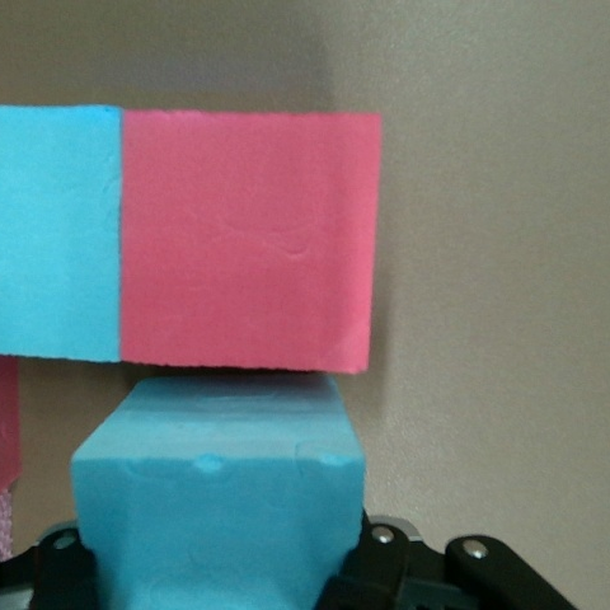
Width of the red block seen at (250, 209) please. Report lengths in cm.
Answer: 5.7
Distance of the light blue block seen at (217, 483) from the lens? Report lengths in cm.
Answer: 9.9
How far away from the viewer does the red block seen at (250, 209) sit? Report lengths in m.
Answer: 0.111
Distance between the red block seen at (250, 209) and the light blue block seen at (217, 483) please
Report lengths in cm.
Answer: 5.9
